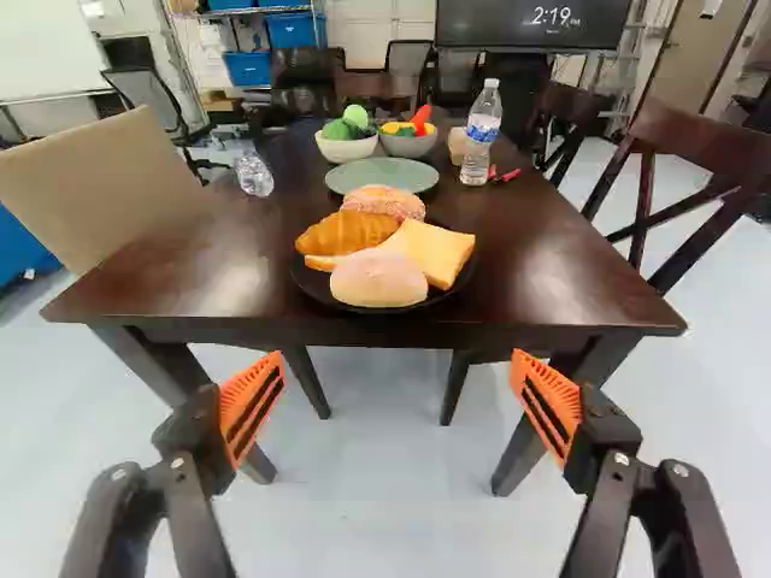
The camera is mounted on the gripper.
For the round bun at [378, 279], the width is 68 mm.
The real-world length of the round bun at [378, 279] comes to approximately 108 mm.
Of the black plate at [316, 287] and the sugared donut at [384, 201], the more remote from the camera is the sugared donut.
In the comparison between the gray bowl at [408, 146] and the round bun at [378, 279], the closer to the camera is the round bun.
